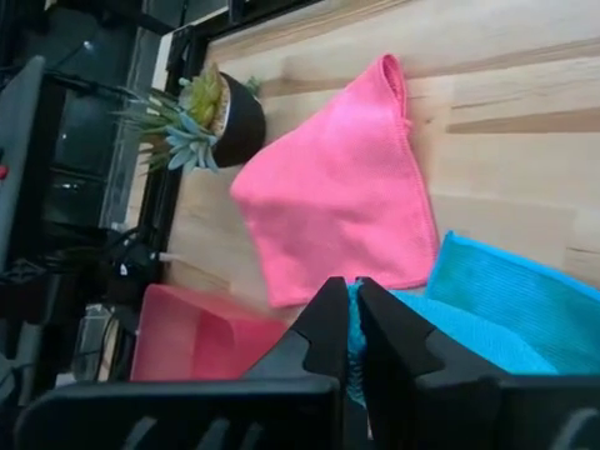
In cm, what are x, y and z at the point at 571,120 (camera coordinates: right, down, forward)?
(15.8, -6.1, 22.9)

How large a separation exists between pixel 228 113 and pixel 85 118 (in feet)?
11.69

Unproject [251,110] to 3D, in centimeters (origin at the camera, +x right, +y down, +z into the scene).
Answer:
(-5.0, -12.0, 42.6)

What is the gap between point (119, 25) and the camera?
326.5cm

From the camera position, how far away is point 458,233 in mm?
271

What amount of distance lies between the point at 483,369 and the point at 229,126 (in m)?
0.38

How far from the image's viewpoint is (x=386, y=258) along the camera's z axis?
0.30 meters

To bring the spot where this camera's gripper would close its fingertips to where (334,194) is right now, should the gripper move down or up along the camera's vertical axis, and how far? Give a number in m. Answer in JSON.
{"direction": "up", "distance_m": 0.044}

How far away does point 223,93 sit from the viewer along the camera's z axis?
16.03 inches

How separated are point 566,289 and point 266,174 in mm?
247

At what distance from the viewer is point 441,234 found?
0.28 meters

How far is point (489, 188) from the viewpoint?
0.852ft

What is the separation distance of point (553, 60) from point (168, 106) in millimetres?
346

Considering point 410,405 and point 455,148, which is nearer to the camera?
point 410,405

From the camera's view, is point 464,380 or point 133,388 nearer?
point 133,388

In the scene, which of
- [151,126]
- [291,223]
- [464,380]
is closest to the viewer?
[464,380]

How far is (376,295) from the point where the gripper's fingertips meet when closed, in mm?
18

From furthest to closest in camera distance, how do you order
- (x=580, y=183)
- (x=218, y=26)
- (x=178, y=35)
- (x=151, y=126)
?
(x=178, y=35) → (x=218, y=26) → (x=151, y=126) → (x=580, y=183)

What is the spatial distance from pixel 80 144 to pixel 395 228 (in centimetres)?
370.8

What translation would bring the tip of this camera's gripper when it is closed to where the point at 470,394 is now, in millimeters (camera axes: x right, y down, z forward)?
(3, -1, -67)

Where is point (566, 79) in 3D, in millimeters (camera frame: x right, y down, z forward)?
(159, -87, 234)

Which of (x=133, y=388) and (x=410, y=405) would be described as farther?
(x=410, y=405)

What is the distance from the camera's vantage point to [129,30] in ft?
10.87

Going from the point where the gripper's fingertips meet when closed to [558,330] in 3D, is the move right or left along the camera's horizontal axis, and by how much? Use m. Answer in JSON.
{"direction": "right", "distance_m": 0.130}

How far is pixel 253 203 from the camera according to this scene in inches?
14.84

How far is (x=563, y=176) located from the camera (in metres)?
0.23

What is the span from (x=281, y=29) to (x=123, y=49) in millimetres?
3406
